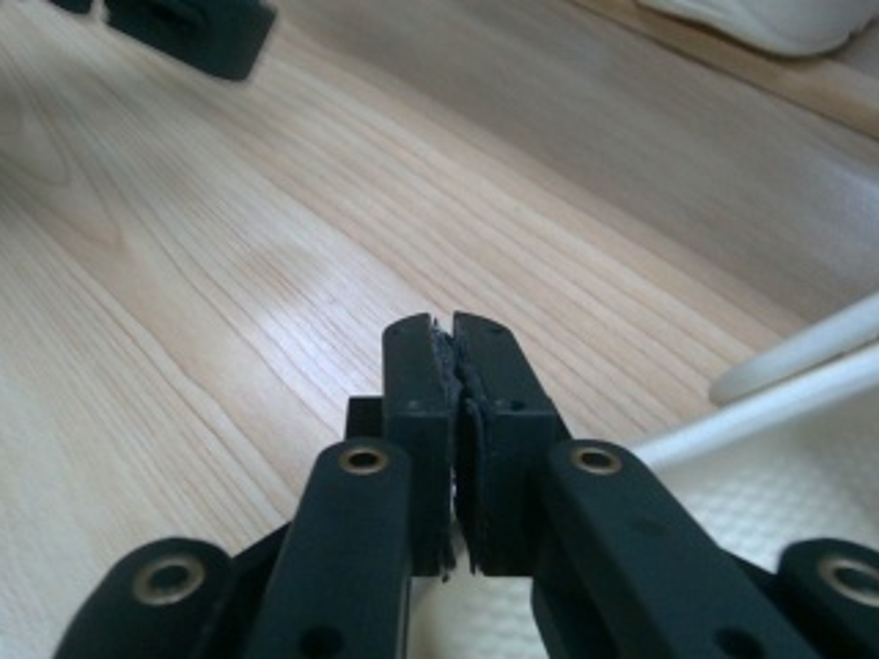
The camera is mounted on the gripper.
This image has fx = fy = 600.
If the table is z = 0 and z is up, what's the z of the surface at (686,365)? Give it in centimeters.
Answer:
0.0 cm
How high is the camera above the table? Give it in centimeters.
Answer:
14.6 cm
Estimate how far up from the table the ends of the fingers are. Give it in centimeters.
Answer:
4.9 cm
